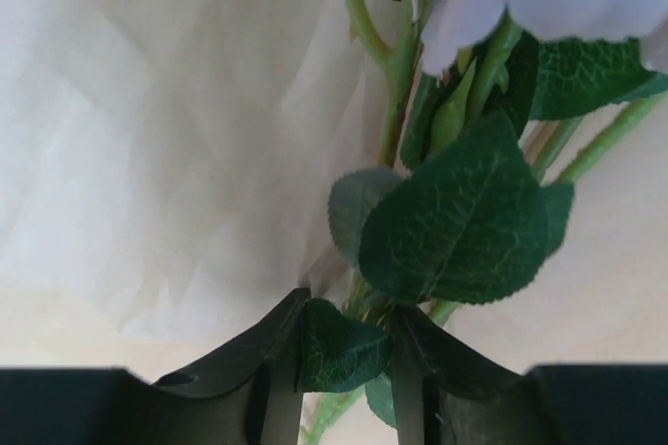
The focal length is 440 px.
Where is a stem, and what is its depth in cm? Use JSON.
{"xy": [336, 411], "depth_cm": 17.8}
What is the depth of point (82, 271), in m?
0.140
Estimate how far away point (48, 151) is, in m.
0.112
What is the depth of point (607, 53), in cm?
8.6
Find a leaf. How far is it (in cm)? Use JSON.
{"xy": [341, 351], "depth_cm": 11.6}
